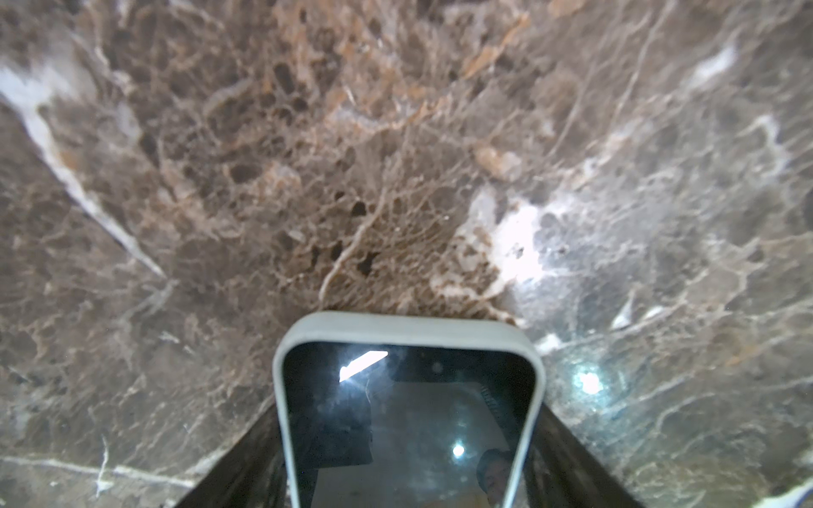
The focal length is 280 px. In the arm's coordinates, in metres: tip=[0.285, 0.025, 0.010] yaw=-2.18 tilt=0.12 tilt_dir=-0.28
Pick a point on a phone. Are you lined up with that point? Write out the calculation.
Phone: at (410, 399)
Spot straight below the gripper: (403, 413)
Error right in the picture ≈ 0.003 m
Error up in the picture ≈ 0.015 m
Picture right, in the arm's axes = (cos(yaw), sin(yaw)) = (cos(-2.18), sin(-2.18)) = (-0.572, -0.820)
Picture up, in the arm's axes = (-sin(yaw), cos(yaw)) = (0.820, -0.572)
Move = error right × picture right + error up × picture up = 0.003 × (-0.572, -0.820) + 0.015 × (0.820, -0.572) = (0.011, -0.011) m
Target = tip + move = (0.285, 0.025) + (0.011, -0.011) = (0.296, 0.014) m
Distance to move = √(0.011² + (-0.011)²) = 0.016 m
Lined up (within 0.02 m)? 0.016 < 0.02, so yes
